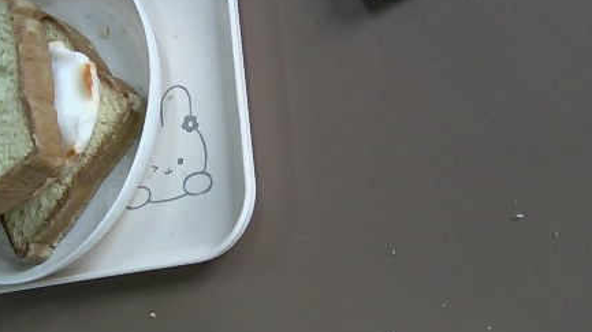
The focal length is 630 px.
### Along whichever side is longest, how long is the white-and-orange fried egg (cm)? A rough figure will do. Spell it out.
Six centimetres.

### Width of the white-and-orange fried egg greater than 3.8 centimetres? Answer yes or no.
No.

